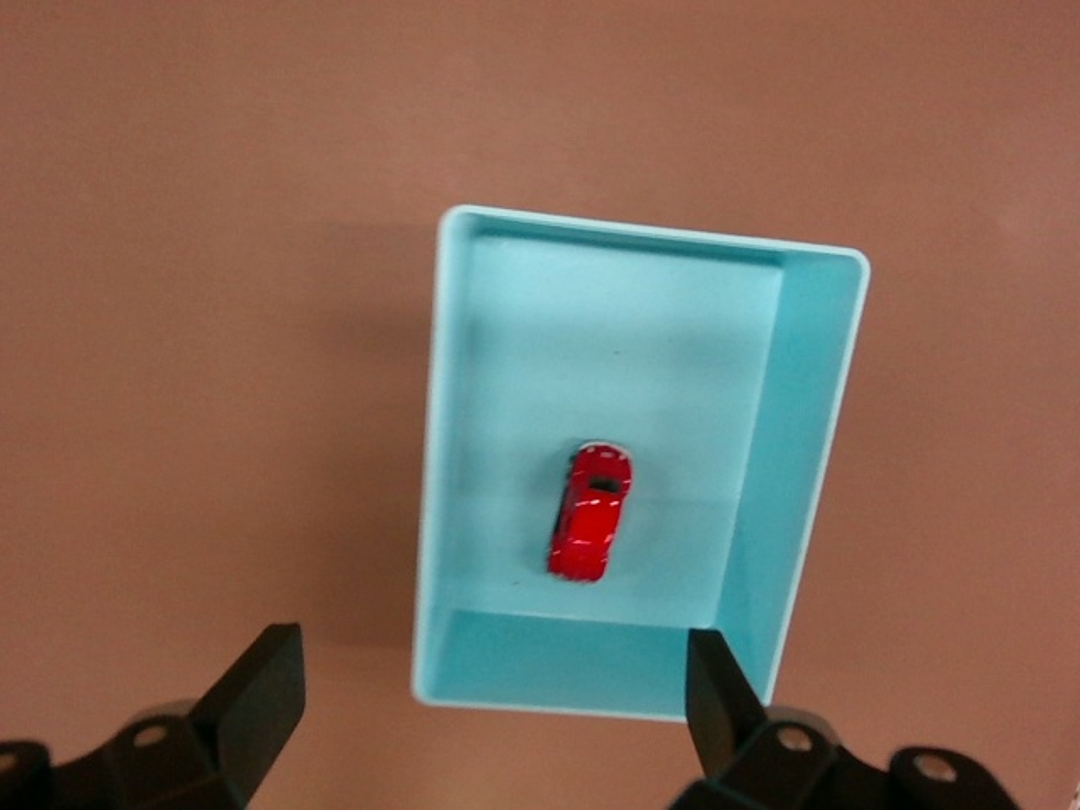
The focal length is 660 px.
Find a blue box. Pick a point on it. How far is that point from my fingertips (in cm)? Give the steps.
Where the fingertips would meet: pixel (501, 645), depth ≈ 16.4 cm
Blue box: pixel (684, 346), depth ≈ 47.7 cm
Ahead = object depth − fingertip depth = 47.7 − 16.4 = 31.3 cm
Right of the fingertips ≈ 11.3 cm
Down from the fingertips ≈ -10.4 cm
Distance = √(ahead² + right² + down²) = √(31.3² + 11.3² + (-10.4)²) = 34.9 cm
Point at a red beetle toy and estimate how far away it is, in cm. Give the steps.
Pixel: (601, 473)
Edge pixels: (574, 579), (608, 445)
Apparent size = √((608 − 574)² + (579 − 445)²) = 138 px
Real size ≈ 9.9 cm
Distance = focal length × real size / apparent size = 660 × 9.9 / 138 = 47.3 cm
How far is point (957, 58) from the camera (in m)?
0.432
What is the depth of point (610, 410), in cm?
48.7
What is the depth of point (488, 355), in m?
0.474
